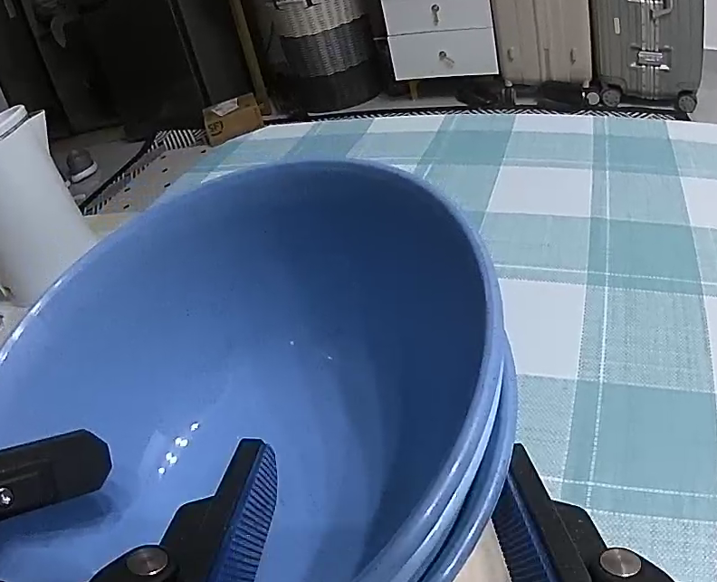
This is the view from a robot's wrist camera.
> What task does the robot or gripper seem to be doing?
It seems to be stacking bowls or moving a stack of them.
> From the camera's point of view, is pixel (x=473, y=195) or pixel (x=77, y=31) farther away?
Pixel (x=77, y=31).
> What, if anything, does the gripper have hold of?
The gripper has its fingers on either side of the rim of a stack of blue bowls.
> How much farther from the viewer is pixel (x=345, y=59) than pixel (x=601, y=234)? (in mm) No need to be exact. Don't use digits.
One thousand nine hundred thirteen millimetres.
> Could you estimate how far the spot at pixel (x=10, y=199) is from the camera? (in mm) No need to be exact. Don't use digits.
Six hundred forty-three millimetres.
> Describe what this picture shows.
A black gripper is at the rim of some stacked blue bowls over a table with a teal and white checked cloth, with a white container to the left and suitcases, drawers and a woven basket in the background.
